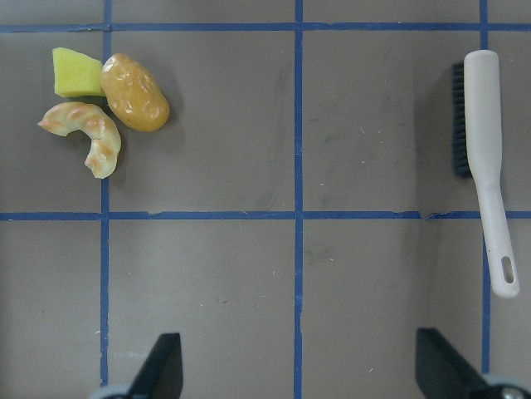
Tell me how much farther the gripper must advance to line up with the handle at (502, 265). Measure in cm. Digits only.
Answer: 23.9
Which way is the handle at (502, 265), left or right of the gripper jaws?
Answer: right
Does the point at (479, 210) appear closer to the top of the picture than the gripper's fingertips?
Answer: yes
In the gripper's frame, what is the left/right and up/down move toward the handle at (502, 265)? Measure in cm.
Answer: right: 23.0; down: 3.4
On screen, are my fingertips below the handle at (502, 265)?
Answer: yes
